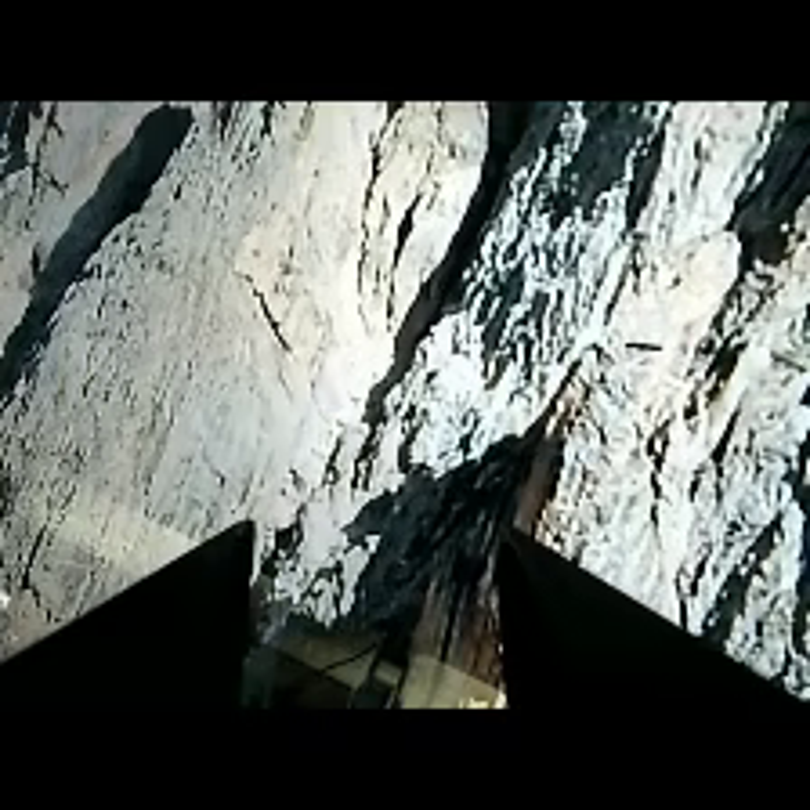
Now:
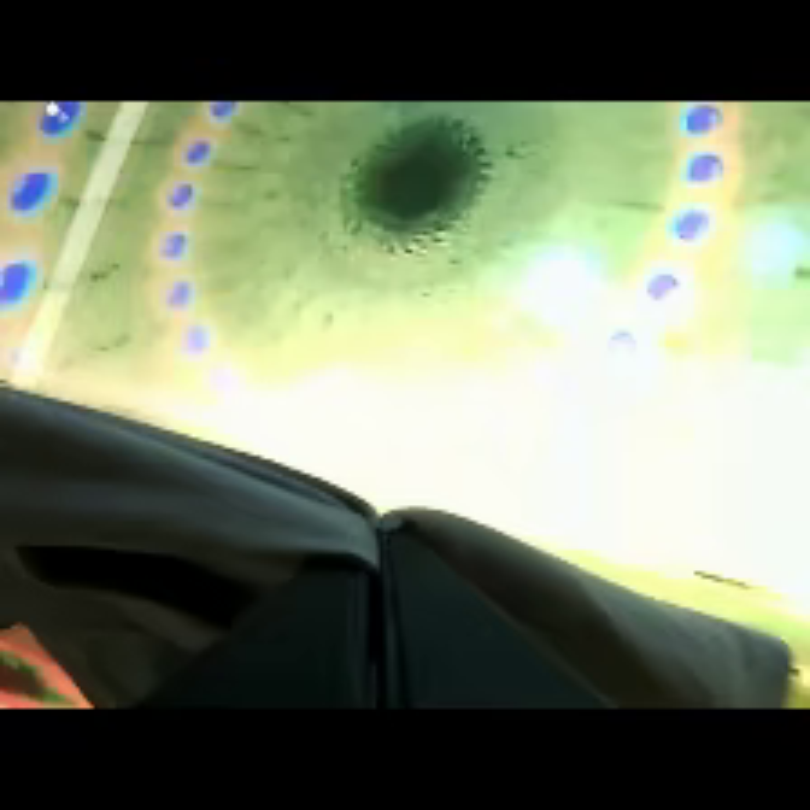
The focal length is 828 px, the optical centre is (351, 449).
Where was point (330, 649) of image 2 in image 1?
on the gripper
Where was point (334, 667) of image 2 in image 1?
on the gripper
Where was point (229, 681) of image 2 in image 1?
on the gripper
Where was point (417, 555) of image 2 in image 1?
on the gripper
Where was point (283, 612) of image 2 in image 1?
on the gripper
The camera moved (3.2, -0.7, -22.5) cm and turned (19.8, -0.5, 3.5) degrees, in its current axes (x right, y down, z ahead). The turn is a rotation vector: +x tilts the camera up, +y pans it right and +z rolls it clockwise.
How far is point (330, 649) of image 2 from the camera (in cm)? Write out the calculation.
Same point in image 1: it moves with the camera, so can't triangulate
Estimated depth ≈ 11.0 cm
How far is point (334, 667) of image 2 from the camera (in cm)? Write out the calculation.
Same point in image 1: it moves with the camera, so can't triangulate
Estimated depth ≈ 10.6 cm
